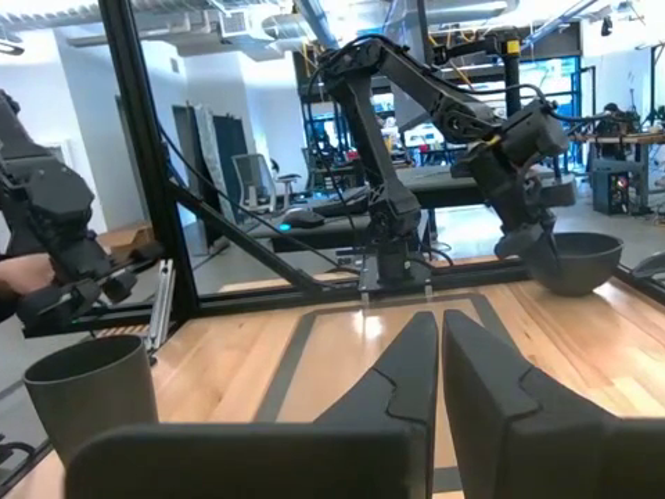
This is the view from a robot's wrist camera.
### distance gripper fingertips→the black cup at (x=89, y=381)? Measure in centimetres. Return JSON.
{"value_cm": 30.3}

